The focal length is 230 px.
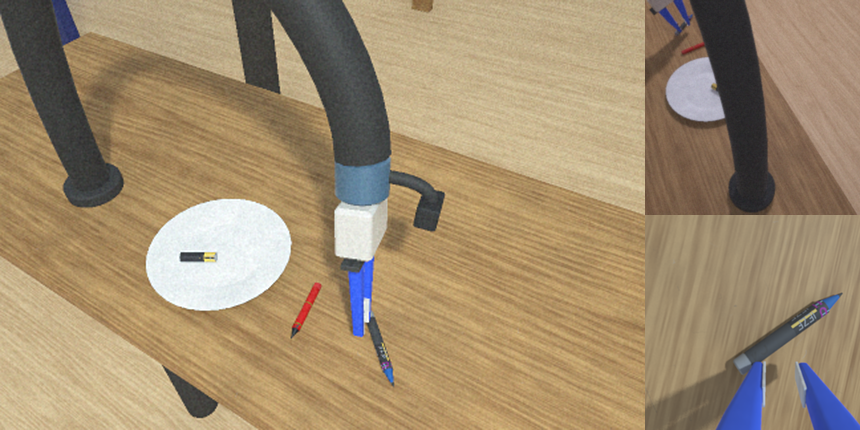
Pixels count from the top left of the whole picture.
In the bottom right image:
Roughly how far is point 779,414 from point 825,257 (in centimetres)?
12.8

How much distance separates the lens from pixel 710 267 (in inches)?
6.12

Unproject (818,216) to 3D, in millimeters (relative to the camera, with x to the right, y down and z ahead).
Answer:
(52, -83, 171)

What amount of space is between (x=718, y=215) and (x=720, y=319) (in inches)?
2.81

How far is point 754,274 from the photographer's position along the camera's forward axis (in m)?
0.163

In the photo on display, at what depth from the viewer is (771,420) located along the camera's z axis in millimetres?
180

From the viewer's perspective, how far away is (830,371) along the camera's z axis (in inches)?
7.45

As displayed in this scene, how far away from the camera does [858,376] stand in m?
0.197

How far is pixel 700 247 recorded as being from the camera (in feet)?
0.499

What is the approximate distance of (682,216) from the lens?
0.147 m

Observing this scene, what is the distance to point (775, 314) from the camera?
17.1cm

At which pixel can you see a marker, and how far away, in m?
(785, 334), 0.162 m

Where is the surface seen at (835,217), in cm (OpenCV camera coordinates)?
(6.7, -8.4, 17.5)
